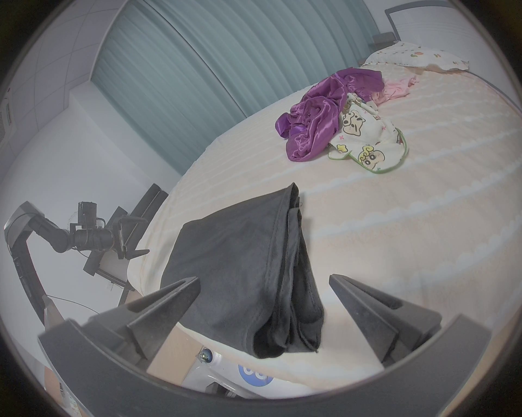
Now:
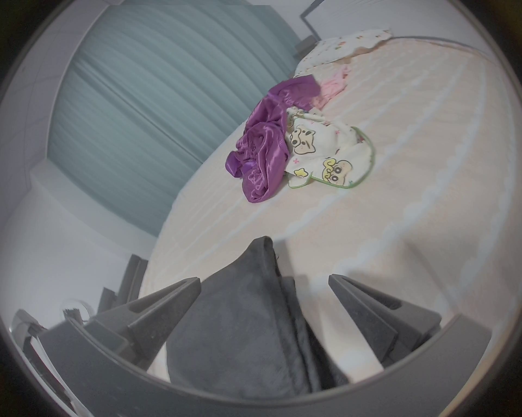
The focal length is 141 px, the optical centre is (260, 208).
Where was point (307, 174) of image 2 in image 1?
[346, 151]
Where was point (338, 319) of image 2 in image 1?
[332, 260]
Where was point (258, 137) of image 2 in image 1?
[315, 108]
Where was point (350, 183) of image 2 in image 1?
[377, 169]
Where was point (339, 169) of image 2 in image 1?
[374, 157]
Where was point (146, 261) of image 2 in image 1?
[166, 193]
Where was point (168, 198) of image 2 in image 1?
[203, 142]
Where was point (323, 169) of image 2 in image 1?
[361, 152]
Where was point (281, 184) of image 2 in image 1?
[322, 153]
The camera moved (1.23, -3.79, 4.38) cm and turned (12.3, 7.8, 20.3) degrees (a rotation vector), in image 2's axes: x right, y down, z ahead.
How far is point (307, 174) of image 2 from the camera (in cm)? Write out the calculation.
Same point in image 1: (346, 151)
Lens distortion: too large to triangulate
Depth by eye ≈ 19.1 cm
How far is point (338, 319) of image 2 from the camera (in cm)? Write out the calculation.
Same point in image 1: (332, 260)
Lens distortion: too large to triangulate
Depth by eye ≈ 9.2 cm
